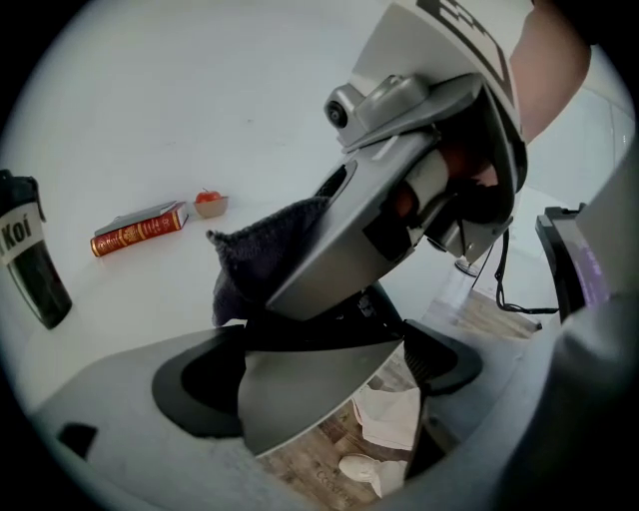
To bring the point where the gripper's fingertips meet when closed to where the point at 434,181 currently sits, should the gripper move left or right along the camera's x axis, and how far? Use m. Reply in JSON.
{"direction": "right", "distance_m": 0.047}

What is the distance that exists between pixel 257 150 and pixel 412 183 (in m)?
0.622

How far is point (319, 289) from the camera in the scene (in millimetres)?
75

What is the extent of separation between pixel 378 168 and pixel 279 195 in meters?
0.617

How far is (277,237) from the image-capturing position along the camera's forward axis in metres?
0.072

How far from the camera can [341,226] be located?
0.199 ft

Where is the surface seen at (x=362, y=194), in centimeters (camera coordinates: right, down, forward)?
(1.8, -2.6, 6.0)

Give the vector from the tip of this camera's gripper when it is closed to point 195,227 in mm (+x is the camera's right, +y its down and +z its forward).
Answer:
(-337, -124, 211)

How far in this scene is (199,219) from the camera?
384 mm

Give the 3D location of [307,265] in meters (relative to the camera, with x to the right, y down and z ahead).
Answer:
(-0.007, 0.005, 0.067)

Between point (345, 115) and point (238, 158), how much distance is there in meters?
0.546

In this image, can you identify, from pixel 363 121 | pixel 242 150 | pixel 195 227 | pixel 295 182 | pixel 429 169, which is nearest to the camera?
pixel 429 169

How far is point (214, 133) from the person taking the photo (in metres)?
0.363

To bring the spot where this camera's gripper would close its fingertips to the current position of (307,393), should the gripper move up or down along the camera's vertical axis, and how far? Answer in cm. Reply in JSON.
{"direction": "down", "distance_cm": 3.4}

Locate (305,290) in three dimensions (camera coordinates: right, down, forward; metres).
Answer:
(-0.008, 0.019, 0.075)

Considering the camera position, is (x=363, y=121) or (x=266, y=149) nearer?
(x=363, y=121)

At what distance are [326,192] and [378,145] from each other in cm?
5.3

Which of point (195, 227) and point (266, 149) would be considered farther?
point (266, 149)

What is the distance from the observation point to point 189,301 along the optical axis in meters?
0.124

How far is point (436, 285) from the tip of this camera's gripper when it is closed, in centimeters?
15.8

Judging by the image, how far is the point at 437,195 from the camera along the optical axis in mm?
66

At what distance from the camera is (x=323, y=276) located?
0.231 feet

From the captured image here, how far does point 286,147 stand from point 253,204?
10.61 inches

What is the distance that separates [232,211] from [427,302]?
0.568 metres

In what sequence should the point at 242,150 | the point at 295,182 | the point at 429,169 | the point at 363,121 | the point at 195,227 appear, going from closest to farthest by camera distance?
the point at 429,169, the point at 363,121, the point at 195,227, the point at 242,150, the point at 295,182

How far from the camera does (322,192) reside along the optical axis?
11.4cm

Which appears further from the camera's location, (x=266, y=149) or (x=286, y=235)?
(x=266, y=149)
